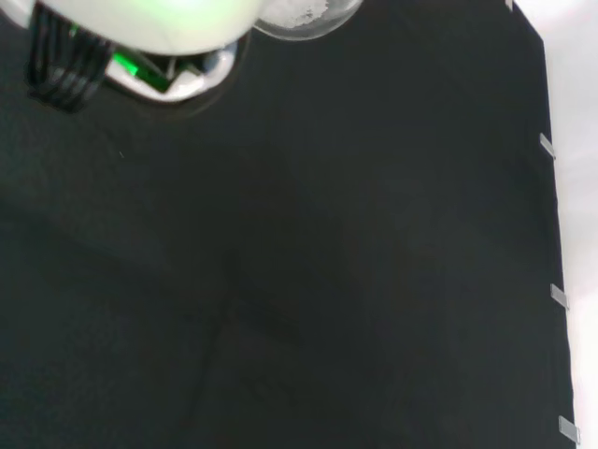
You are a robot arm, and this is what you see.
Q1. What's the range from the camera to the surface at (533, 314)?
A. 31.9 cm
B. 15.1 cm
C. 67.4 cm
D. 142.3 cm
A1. C

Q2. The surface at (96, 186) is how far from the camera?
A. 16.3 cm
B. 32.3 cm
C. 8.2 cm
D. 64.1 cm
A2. B

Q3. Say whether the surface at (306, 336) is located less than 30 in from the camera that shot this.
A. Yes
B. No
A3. A

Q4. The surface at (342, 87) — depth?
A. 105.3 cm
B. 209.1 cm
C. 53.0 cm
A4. C

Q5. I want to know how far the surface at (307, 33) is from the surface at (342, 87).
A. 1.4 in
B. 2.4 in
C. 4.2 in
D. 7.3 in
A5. B

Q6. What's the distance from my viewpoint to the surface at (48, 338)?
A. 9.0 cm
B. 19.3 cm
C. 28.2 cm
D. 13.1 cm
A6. C

